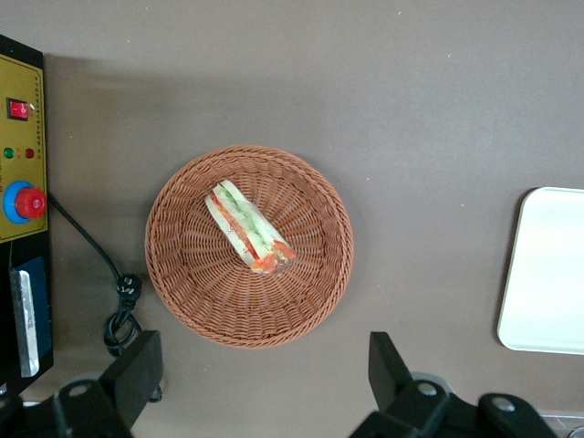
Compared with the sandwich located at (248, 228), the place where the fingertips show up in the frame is lower.
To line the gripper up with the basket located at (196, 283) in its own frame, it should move 5.4 inches to the left and 4.1 inches down.
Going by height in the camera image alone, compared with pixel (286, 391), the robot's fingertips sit higher.
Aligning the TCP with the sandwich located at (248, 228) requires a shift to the left.
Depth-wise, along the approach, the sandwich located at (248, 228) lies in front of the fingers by 11.0 inches.
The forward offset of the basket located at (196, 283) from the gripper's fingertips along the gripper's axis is 14.8 inches.
